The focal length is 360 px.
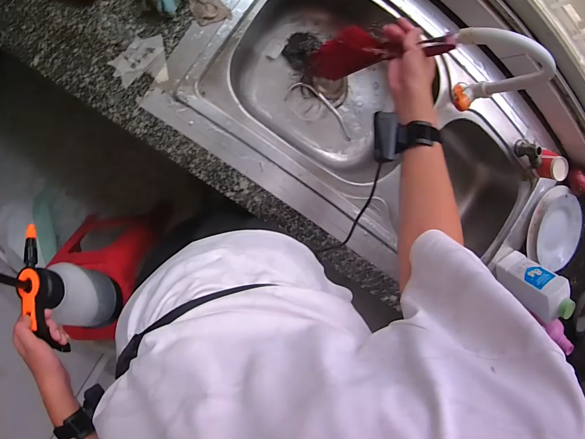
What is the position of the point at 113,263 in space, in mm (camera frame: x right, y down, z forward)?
(-557, 143, 1008)

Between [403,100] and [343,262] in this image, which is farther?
[343,262]

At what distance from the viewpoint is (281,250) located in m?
0.50

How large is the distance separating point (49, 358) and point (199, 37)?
0.58 meters

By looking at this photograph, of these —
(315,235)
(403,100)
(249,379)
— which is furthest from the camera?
(315,235)

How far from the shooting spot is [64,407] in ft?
1.15

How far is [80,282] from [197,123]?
344 mm

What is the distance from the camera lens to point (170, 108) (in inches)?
23.36

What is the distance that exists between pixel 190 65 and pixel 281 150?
22.9 centimetres

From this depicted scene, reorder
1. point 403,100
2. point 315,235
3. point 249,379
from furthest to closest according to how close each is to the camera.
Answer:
point 315,235
point 403,100
point 249,379

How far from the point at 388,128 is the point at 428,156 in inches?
2.63

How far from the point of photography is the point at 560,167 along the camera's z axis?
2.038ft

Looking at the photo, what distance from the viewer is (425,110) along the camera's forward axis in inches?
18.58

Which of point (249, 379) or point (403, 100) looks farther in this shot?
point (403, 100)

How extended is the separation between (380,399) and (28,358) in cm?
43.4

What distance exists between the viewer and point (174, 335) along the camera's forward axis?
1.103 ft

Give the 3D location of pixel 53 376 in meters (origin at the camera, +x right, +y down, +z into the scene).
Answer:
(-0.303, 0.214, 0.355)

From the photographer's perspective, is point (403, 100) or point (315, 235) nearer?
point (403, 100)

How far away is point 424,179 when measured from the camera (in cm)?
44.2

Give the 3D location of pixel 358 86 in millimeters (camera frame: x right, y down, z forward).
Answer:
(166, -313, 799)

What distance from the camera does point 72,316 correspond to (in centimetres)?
46.2

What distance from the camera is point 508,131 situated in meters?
0.67

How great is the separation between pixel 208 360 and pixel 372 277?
1.577 ft
